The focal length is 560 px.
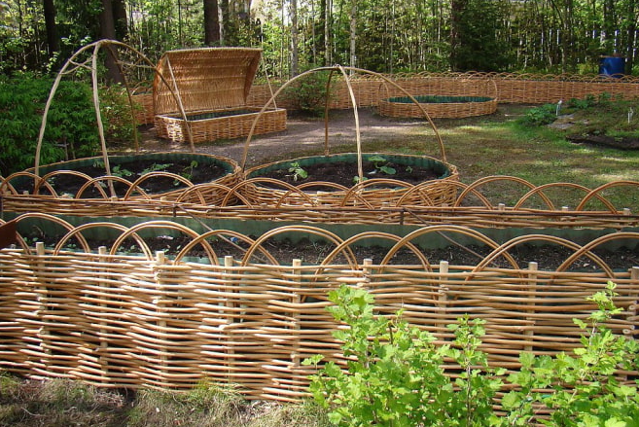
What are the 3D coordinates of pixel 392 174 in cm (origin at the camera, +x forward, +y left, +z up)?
(511, -67, 36)

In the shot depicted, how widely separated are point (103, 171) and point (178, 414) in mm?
3848

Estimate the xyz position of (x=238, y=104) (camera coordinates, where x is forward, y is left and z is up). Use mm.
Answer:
(10887, 1570, 2119)

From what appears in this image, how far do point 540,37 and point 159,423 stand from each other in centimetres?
1638

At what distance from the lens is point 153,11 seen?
14.5 meters

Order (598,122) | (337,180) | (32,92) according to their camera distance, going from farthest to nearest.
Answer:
(598,122)
(32,92)
(337,180)

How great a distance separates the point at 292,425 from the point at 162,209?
171 centimetres

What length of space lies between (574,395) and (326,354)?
3.32 ft

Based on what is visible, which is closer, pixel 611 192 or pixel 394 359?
pixel 394 359

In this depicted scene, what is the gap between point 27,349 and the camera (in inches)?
100

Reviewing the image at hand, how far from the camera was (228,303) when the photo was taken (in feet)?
7.55

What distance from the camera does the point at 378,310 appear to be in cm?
222

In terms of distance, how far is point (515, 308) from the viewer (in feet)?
7.00

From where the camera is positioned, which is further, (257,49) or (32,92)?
(257,49)

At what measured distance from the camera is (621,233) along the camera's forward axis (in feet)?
7.07

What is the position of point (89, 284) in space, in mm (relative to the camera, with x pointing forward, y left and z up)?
(2435, 998, -309)

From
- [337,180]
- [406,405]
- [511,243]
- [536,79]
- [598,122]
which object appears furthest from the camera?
[536,79]

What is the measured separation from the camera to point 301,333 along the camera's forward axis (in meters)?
2.26

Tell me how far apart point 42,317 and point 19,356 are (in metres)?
0.24

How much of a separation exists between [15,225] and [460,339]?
1915 mm

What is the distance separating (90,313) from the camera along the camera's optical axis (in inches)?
95.9

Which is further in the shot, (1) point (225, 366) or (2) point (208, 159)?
(2) point (208, 159)

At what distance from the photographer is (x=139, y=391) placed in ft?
7.95
